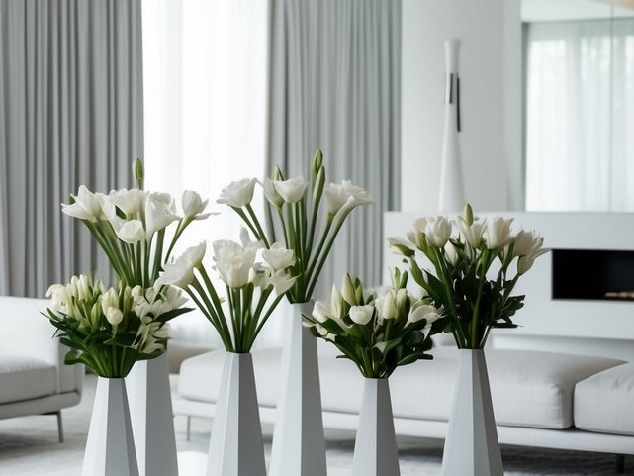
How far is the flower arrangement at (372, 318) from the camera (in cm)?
319.5
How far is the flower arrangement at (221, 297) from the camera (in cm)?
328.9
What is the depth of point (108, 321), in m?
3.357
